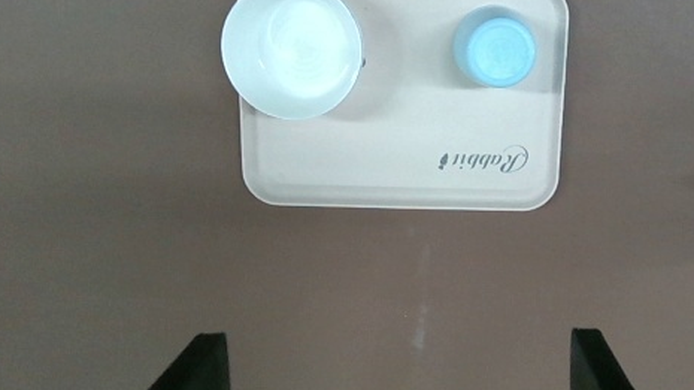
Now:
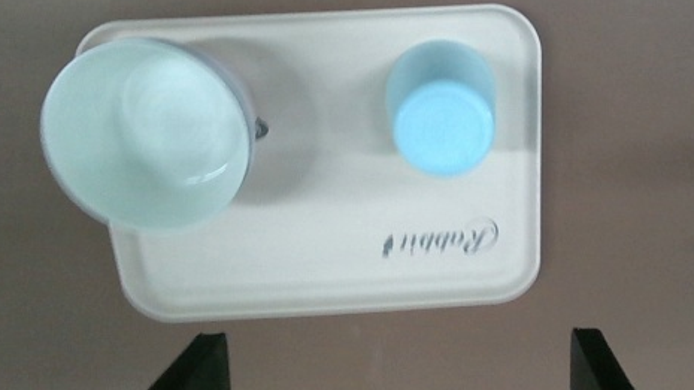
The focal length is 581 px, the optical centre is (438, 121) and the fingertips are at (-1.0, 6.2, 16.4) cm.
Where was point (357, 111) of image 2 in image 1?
[432, 54]
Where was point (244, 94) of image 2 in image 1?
[355, 30]
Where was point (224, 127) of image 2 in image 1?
[337, 54]
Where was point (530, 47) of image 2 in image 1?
[561, 14]
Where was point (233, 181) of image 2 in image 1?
[340, 93]
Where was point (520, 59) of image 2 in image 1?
[553, 22]
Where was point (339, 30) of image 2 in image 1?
out of view
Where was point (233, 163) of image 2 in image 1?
[341, 80]
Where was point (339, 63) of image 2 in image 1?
[422, 16]
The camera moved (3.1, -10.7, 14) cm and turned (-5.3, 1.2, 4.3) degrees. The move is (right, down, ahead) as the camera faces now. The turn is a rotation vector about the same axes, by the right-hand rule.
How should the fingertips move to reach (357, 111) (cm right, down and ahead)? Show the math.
In image 1: (432, 54)
Lens distortion: small
Without the rotation = (432, 54) rotated by (5.3, -1.2, -4.3) degrees = (413, 0)
Shift in y = 0 - 111 = -111 px
Pixels from centre = 0 - 121 = -121 px
Depth = (focal length * move down - pixels from centre * move ahead) / shift = (581 * (-10.7) - (-121) * 14) / (-111) = (-6216.7 - (-1694)) / (-111) = -4522.7 / (-111) = 40.7 cm
Right of the camera = (x - centre x) * depth / focal length = (357 - 438) * 40.7 / 581 = -5.7 cm
Down from the camera = (y - centre y) * depth / focal length = (111 - 121) * 40.7 / 581 = -0.7 cm
Offset = (right, down, depth) - fingertips = (-5.7, -0.7, 40.7) - (-1.0, 6.2, 16.4) = (-4.7, -6.9, 24.3) cm
Is that point where the fingertips would close? no
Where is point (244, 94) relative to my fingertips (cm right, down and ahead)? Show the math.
In image 1: (355, 30)
Lens distortion: small
Without the rotation = (355, 30) rotated by (5.3, -1.2, -4.3) degrees = (332, -19)
Shift in y = -19 - 94 = -113 px
Pixels from centre = -19 - 121 = -140 px
Depth = (focal length * move down - pixels from centre * move ahead) / shift = (581 * (-10.7) - (-140) * 14) / (-113) = (-6216.7 - (-1960)) / (-113) = -4256.7 / (-113) = 37.7 cm
Right of the camera = (x - centre x) * depth / focal length = (244 - 438) * 37.7 / 581 = -12.6 cm
Down from the camera = (y - centre y) * depth / focal length = (94 - 121) * 37.7 / 581 = -1.8 cm
Offset = (right, down, depth) - fingertips = (-12.6, -1.8, 37.7) - (-1.0, 6.2, 16.4) = (-11.6, -8.0, 21.3) cm
Is that point where the fingertips would close? no
